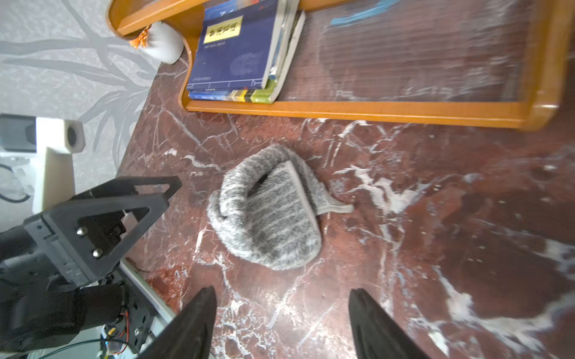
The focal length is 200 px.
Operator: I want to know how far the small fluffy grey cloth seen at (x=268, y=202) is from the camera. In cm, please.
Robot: Its depth is about 22.6 cm.
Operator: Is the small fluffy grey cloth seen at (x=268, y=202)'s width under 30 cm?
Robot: yes
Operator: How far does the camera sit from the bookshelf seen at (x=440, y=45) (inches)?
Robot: Roughly 8.9 in.
